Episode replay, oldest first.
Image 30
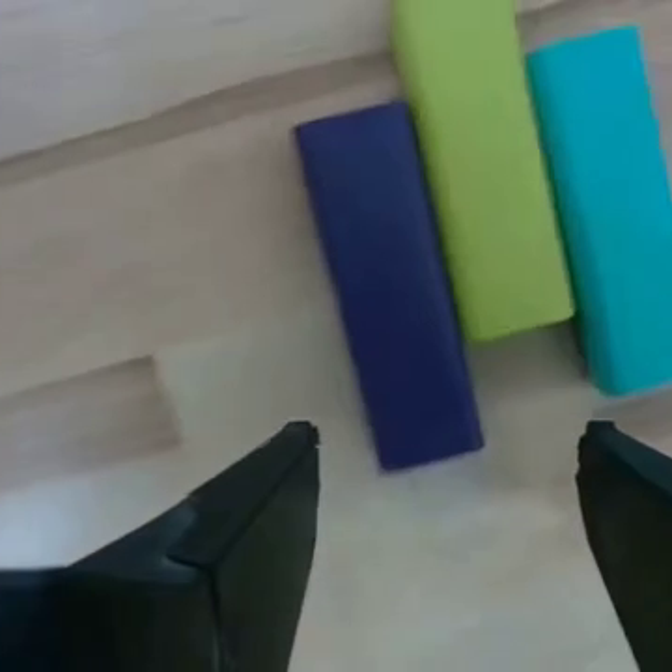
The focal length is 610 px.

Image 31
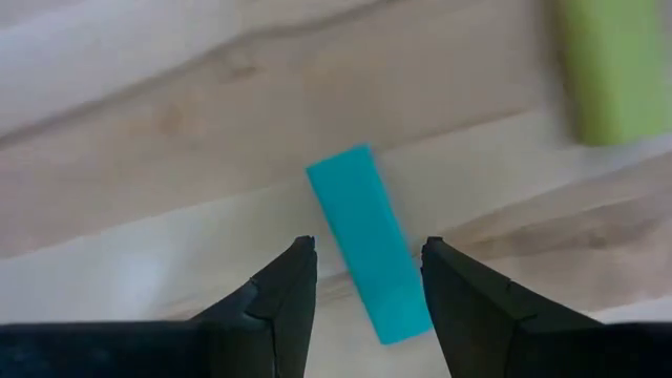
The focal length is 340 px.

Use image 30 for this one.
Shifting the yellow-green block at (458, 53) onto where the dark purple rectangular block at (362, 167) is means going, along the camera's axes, 19 mm to the left, 23 mm down and 2 mm forward.
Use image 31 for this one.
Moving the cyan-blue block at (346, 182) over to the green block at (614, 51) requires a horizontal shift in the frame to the right.
